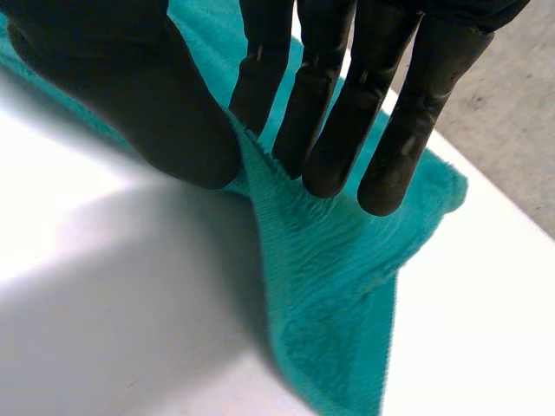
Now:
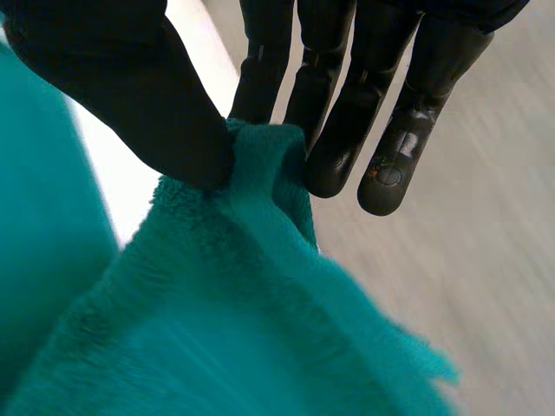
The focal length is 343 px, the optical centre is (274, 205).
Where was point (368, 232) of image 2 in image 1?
[479, 111]
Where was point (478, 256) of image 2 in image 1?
out of view
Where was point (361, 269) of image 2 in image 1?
[481, 152]
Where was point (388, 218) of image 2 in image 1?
[501, 88]
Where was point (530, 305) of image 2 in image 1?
out of view
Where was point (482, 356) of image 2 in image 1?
out of view
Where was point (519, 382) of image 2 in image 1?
out of view
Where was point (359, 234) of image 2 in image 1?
[470, 116]
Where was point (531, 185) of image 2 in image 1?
out of view
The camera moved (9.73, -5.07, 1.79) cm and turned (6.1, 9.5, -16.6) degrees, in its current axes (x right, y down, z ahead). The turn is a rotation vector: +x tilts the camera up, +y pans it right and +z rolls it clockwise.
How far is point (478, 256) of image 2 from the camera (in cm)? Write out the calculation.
Same point in image 1: out of view, so can't triangulate
Depth by eye ~ 50.7 cm
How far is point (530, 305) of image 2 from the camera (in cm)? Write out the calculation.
Same point in image 1: out of view, so can't triangulate
Depth by eye ~ 47.7 cm
